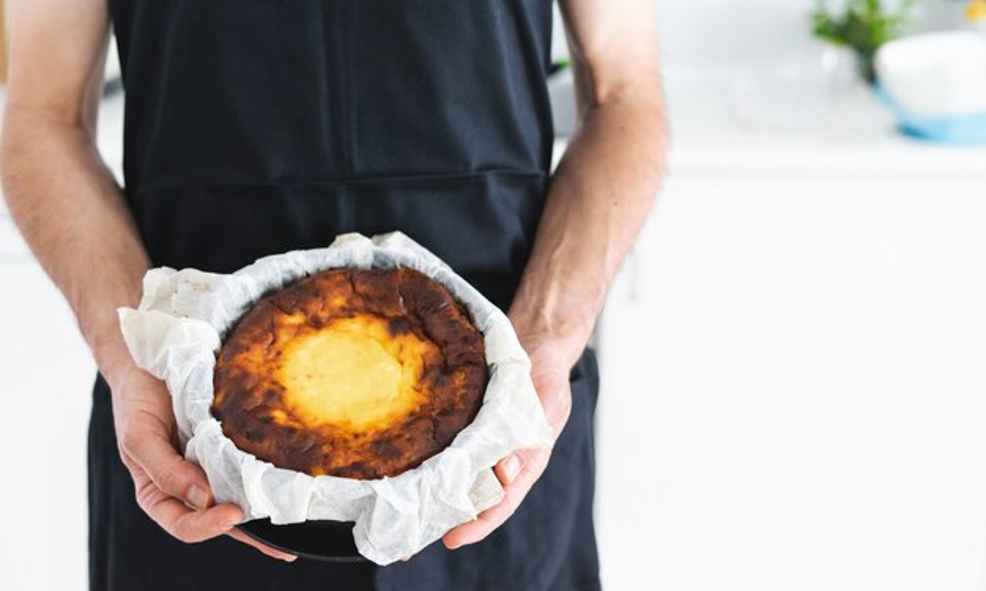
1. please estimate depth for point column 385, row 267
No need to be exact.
1.3 m
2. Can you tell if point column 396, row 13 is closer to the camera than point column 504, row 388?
No
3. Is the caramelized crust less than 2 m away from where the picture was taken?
Yes
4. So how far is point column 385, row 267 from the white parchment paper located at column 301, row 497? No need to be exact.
0.2 m
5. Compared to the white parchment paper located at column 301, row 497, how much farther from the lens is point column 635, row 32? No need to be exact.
0.4 m
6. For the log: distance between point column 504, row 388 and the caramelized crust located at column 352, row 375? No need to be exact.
0.1 m
